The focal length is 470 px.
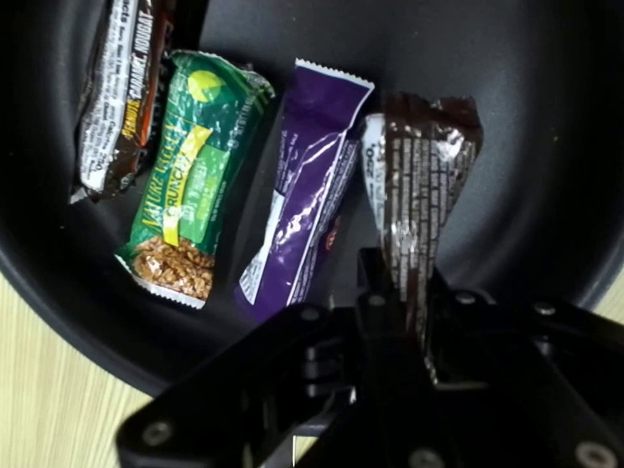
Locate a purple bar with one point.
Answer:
(309,181)

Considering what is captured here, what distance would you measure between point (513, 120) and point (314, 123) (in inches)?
3.48

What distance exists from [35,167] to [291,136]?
0.137 metres

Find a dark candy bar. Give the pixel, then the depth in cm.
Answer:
(117, 98), 21.1 cm

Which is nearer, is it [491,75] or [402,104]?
[402,104]

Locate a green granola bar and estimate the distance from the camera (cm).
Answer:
(192,169), 21.9 cm

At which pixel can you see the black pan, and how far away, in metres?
(577, 98), 0.186 metres

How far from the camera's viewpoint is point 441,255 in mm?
245

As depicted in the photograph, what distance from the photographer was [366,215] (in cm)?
24.4

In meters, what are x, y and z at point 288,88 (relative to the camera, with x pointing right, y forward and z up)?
(-0.011, 0.214, 0.066)

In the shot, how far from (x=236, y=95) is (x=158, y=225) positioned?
78 millimetres

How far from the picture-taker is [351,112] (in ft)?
0.656

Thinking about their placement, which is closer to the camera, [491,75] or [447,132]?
[447,132]

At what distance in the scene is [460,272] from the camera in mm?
245

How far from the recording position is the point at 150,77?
206 millimetres

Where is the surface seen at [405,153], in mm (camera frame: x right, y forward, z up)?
(26, 130, 22)

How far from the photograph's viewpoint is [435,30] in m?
0.200

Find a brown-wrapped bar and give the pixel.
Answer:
(420, 162)

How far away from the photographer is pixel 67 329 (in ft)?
0.784

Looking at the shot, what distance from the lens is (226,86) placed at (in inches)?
7.98

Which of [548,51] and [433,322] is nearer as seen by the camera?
[433,322]

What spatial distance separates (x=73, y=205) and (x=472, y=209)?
209 millimetres
